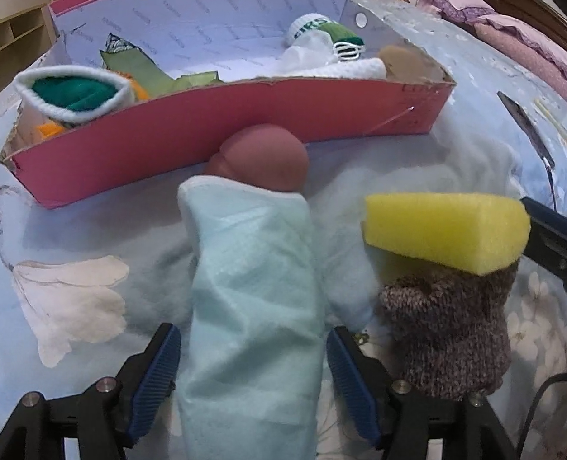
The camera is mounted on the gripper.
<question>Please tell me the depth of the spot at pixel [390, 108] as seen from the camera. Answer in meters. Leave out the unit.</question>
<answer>0.152</answer>
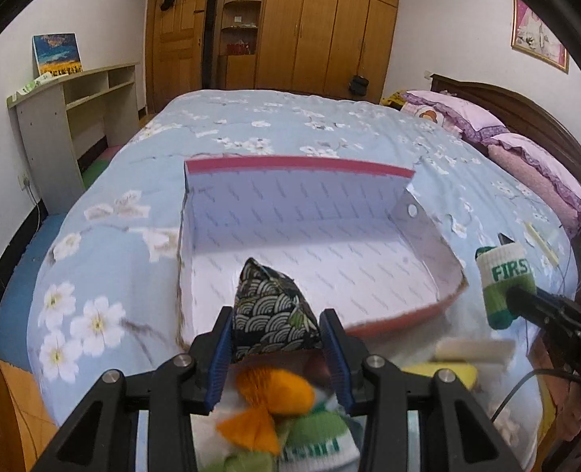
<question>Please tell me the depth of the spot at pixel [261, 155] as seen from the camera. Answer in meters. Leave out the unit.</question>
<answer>0.233</answer>
